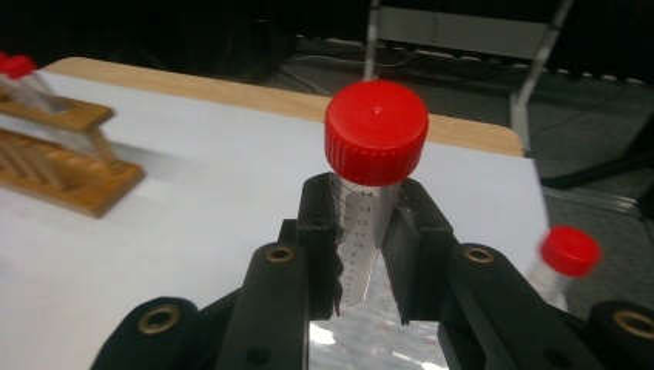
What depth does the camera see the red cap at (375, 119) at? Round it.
Roughly 6 cm.
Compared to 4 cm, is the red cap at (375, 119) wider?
No.
